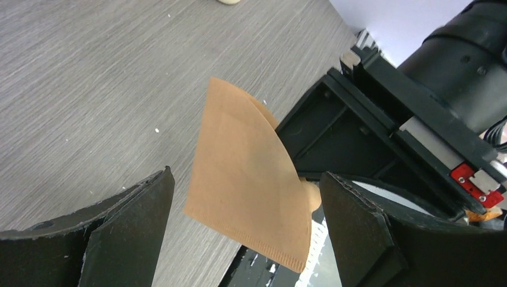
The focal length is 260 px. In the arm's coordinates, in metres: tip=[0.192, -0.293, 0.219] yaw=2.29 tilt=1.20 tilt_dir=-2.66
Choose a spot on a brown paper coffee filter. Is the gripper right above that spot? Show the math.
Brown paper coffee filter: pixel (250, 200)
Spot straight below the gripper: (211, 184)
Gap right in the image ≈ 0.019 m
Gap up in the image ≈ -0.012 m
Image right, in the arm's axes = (cos(yaw), sin(yaw)) = (cos(2.29), sin(2.29)) = (-0.659, 0.752)
Image up, in the arm's axes = (-sin(yaw), cos(yaw)) = (-0.752, -0.659)
Move = gap right * image right + gap up * image up = 0.019 * (-0.659, 0.752) + (-0.012) * (-0.752, -0.659) = (-0.003, 0.022) m
Target = tip + move = (0.192, -0.293) + (-0.003, 0.022) = (0.189, -0.271) m
Length of the move = sqrt((-0.003)^2 + 0.022^2) = 0.022 m
Lined up (within 0.02 m)? 0.022 >= 0.02, so no
